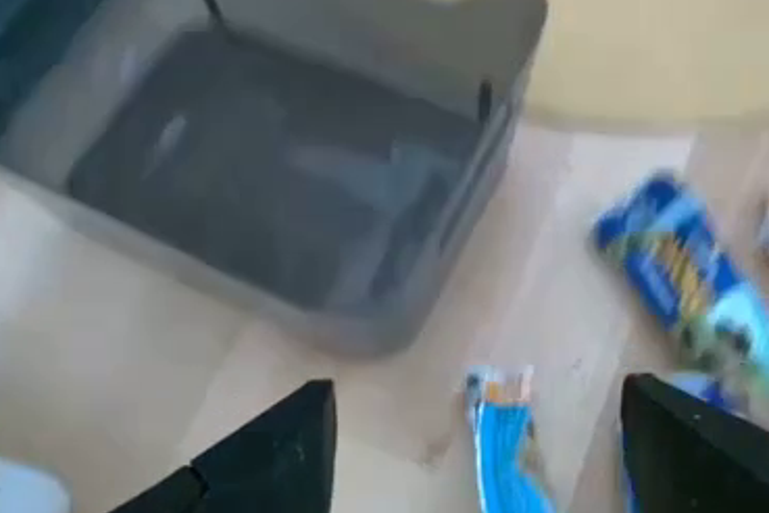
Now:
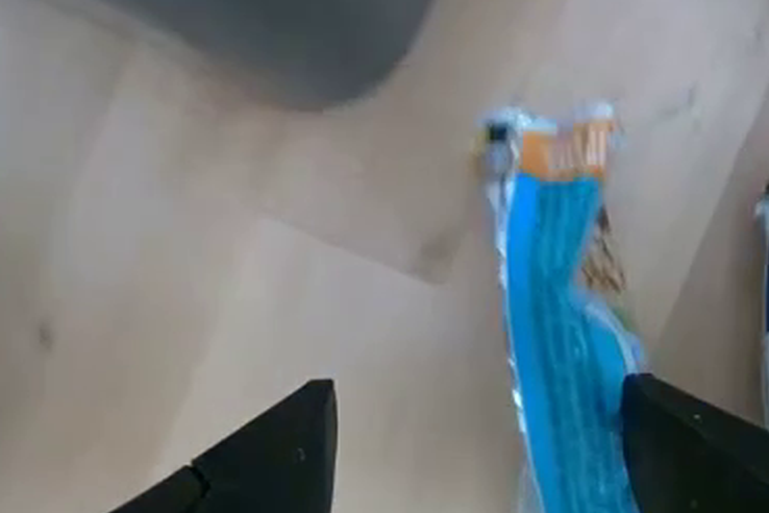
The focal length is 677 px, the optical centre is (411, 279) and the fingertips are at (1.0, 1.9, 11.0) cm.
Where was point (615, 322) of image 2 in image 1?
[542, 489]
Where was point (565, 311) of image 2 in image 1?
[513, 475]
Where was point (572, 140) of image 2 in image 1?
[513, 384]
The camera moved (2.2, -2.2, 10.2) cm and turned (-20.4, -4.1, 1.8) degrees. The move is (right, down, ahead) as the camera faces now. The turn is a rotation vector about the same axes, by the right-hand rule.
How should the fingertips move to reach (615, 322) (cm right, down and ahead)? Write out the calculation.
In image 1: (542, 489)
Lens distortion: small
With the camera's turn undone = (542, 489) rotated by (20.4, 4.1, -1.8) degrees = (589, 238)
Shift in y = 238 − 322 = -84 px
Pixels from centre = 238 − 279 = -41 px
Depth = (focal length × move down − pixels from centre × move ahead) / shift = (677 × (-2.2) − (-41) × 10.2) / (-84) = (-1489.4 − (-418.2)) / (-84) = -1071.2 / (-84) = 12.8 cm
Right of the camera = (x − centre x) × depth / focal length = (615 − 411) × 12.8 / 677 = 3.9 cm
Down from the camera = (y − centre y) × depth / focal length = (322 − 279) × 12.8 / 677 = 0.8 cm
Offset = (right, down, depth) − fingertips = (3.9, 0.8, 12.8) − (1.0, 1.9, 11.0) = (2.9, -1.1, 1.8) cm
Would closing now pinch that exact spot? no
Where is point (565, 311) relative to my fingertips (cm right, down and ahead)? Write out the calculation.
In image 1: (513, 475)
Lens distortion: small
With the camera's turn undone = (513, 475) rotated by (20.4, 4.1, -1.8) degrees = (561, 226)
Shift in y = 226 − 311 = -85 px
Pixels from centre = 226 − 279 = -53 px
Depth = (focal length × move down − pixels from centre × move ahead) / shift = (677 × (-2.2) − (-53) × 10.2) / (-85) = (-1489.4 − (-540.6)) / (-85) = -948.8 / (-85) = 11.2 cm
Right of the camera = (x − centre x) × depth / focal length = (565 − 411) × 11.2 / 677 = 2.5 cm
Down from the camera = (y − centre y) × depth / focal length = (311 − 279) × 11.2 / 677 = 0.5 cm
Offset = (right, down, depth) − fingertips = (2.5, 0.5, 11.2) − (1.0, 1.9, 11.0) = (1.5, -1.4, 0.2) cm
Would closing now pinch that exact spot? maybe
